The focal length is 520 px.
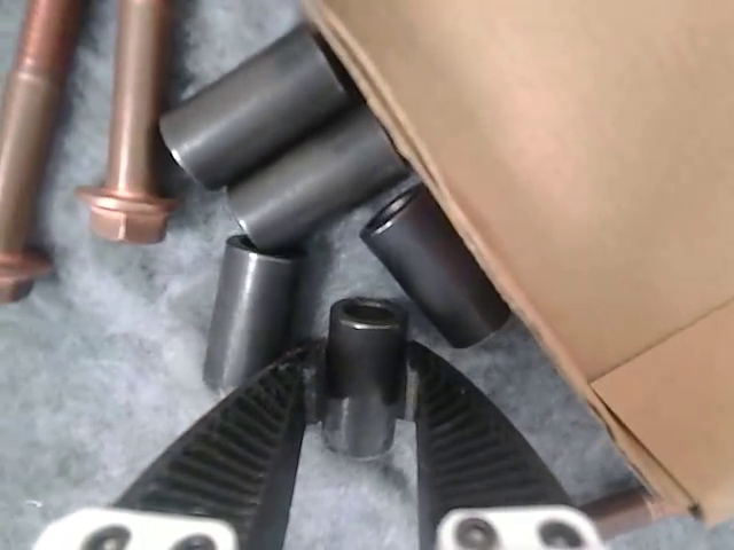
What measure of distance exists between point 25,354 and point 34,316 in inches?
0.41

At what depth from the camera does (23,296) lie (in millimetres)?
115

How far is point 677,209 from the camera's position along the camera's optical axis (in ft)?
0.405

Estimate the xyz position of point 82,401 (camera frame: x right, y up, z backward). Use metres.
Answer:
(-0.074, -0.032, -0.130)

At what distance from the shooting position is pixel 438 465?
89 mm

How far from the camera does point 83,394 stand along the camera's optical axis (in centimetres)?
13.0

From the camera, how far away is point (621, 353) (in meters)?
0.131

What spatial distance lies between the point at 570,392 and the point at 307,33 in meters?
0.109

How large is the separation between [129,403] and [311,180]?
0.250ft

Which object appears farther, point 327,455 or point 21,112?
point 327,455

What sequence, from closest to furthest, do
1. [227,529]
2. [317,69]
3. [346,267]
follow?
[227,529], [317,69], [346,267]

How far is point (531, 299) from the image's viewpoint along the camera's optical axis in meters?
0.125

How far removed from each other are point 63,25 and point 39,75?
0.011m

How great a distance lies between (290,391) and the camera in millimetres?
106

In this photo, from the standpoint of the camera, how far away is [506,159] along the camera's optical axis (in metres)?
0.118

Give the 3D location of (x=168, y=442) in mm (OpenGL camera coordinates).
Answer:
(-54, -43, -134)

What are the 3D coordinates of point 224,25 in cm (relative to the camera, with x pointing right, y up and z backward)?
(-3.3, 5.4, -11.1)

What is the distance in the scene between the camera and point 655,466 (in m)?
0.106

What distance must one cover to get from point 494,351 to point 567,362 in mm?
40

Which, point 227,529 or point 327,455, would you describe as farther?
point 327,455

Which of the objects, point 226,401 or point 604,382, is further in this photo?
point 604,382

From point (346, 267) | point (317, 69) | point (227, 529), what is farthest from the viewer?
point (346, 267)
